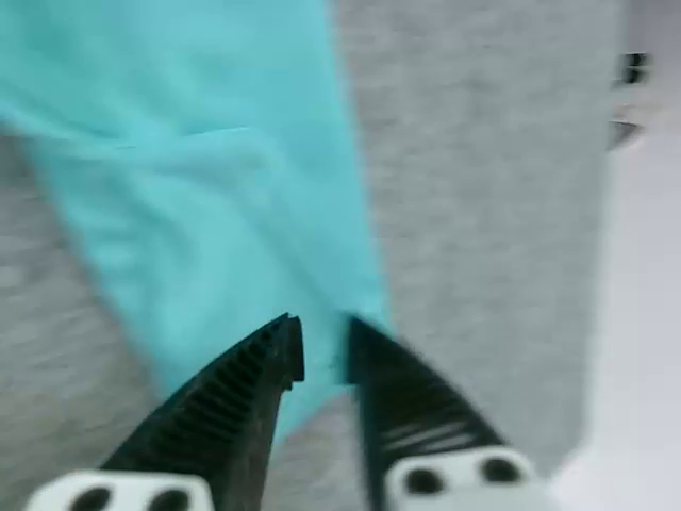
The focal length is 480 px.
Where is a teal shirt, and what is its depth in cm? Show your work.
Position in the image: (214, 213)
Opposite edges: (70, 234), (362, 176)
Size in the image = √((362 - 70)² + (234 - 176)²) = 298 px
Physical size ≈ 12.1 cm
Depth = focal length × physical size / size in the image = 480 × 12.1 / 298 = 19.5 cm
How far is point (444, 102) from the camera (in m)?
0.239
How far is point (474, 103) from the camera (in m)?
0.251
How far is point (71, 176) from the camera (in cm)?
15.6
